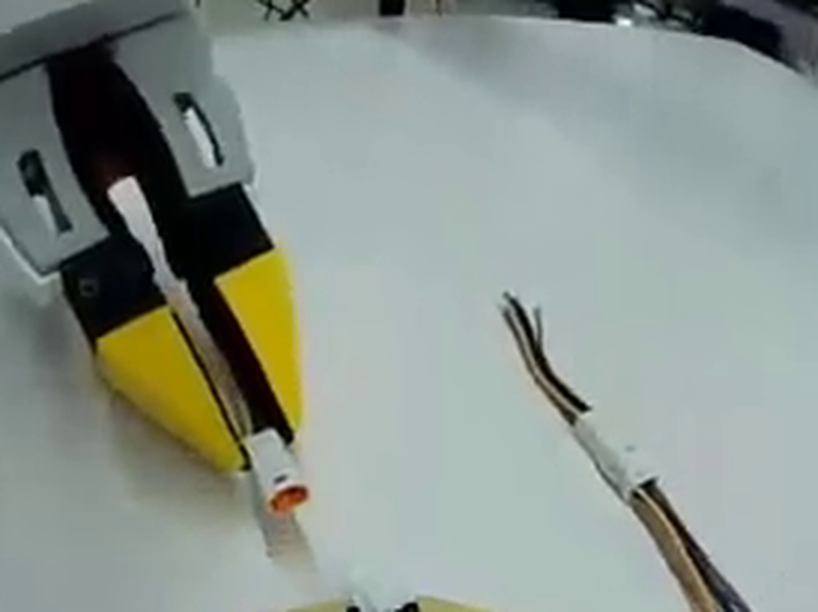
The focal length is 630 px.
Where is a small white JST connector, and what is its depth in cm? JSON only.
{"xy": [270, 461], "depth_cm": 16.6}
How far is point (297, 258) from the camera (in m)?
0.27
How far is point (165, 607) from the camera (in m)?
0.15
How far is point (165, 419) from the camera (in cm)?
15.8
